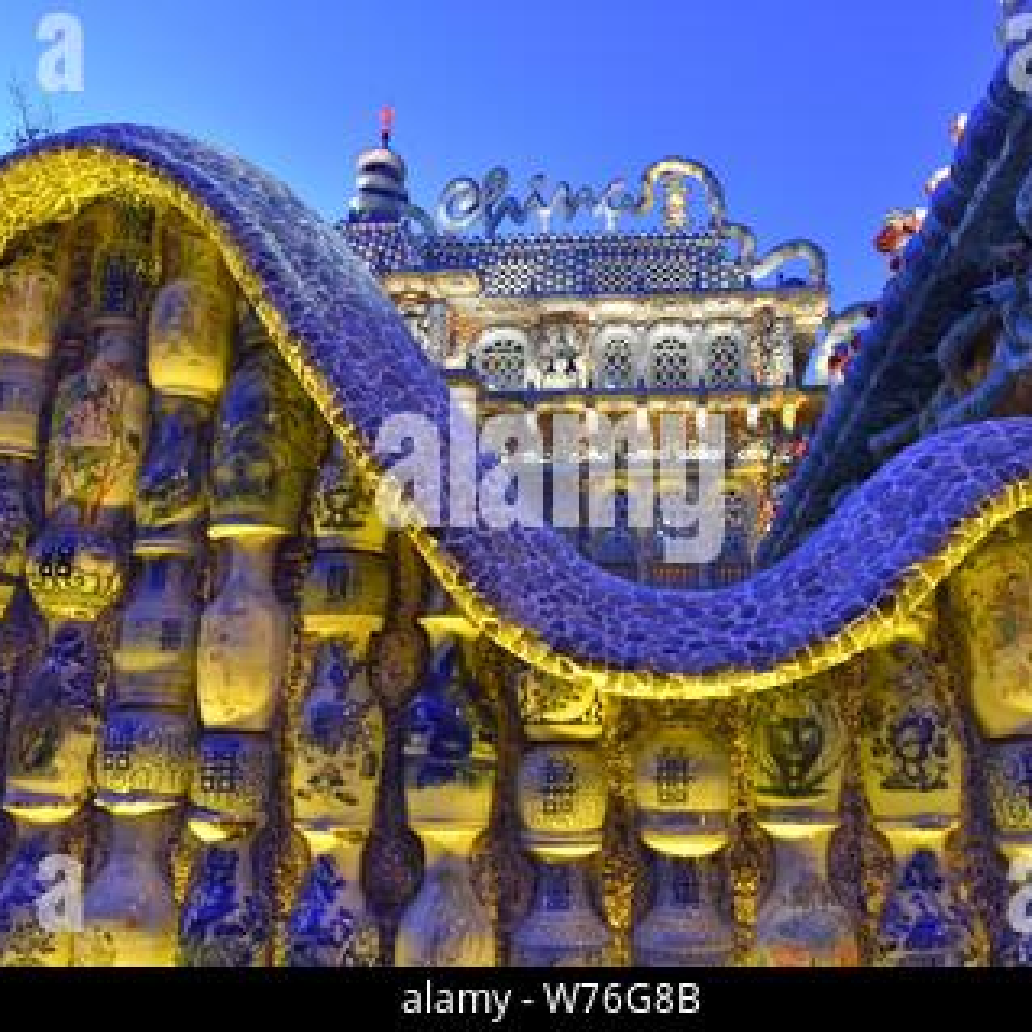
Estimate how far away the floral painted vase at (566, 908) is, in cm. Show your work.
Opposite edges: (560, 863), (560, 966)
Physical size ~ 17.3 cm
Size in the image = 966 - 863 = 103 px
Focal length ~ 950 px
Distance from the camera = focal length * physical size / size in the image = 950 * 17.3 / 103 = 159.6 cm
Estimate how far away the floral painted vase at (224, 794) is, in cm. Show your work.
Opposite edges: (228, 732), (228, 841)
Physical size ~ 19.1 cm
Size in the image = 841 - 732 = 109 px
Distance from the camera = focal length * physical size / size in the image = 950 * 19.1 / 109 = 166.5 cm
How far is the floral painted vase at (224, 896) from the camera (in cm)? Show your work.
Opposite edges: (225, 841), (225, 966)
Physical size ~ 21.2 cm
Size in the image = 966 - 841 = 125 px
Distance from the camera = focal length * physical size / size in the image = 950 * 21.2 / 125 = 161.1 cm
